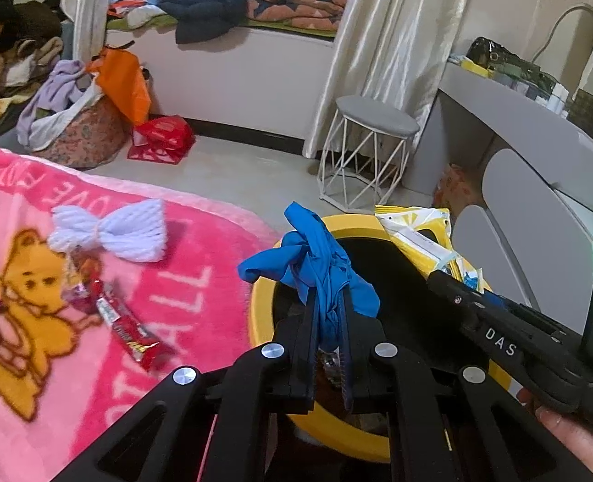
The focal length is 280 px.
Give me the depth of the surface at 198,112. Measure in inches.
54.6 inches
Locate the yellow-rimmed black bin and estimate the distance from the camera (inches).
260,304, 8.6 inches
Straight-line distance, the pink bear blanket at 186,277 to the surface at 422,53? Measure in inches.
49.3 inches
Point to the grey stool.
378,116
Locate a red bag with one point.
161,144
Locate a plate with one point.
No plate in view
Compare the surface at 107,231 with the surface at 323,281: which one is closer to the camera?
The surface at 323,281
